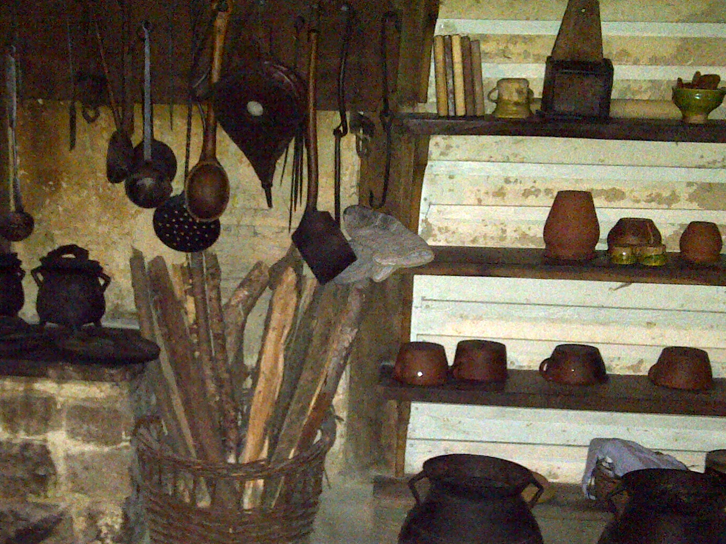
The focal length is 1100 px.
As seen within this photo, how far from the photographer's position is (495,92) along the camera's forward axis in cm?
402

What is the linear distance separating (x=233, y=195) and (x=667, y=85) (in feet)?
5.24

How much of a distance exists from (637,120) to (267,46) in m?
1.30

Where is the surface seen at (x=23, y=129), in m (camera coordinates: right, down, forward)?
(-1.27, -0.54, 4.08)

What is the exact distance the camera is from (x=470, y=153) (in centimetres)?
421

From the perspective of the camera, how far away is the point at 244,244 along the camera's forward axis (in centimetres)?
417

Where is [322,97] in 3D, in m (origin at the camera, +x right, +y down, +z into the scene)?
(-0.15, -0.62, 4.04)

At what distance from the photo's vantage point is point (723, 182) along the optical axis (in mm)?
4240

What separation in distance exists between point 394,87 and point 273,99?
453mm

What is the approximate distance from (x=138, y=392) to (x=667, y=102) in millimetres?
2126

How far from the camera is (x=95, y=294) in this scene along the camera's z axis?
3862 mm

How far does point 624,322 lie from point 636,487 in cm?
80

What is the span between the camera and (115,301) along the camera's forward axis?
423cm

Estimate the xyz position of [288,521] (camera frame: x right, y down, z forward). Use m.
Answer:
(-0.25, 0.83, 3.63)

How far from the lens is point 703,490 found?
12.1 feet

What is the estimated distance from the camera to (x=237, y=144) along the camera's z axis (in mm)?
3991

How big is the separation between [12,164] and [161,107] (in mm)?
608

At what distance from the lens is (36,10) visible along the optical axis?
3985 mm
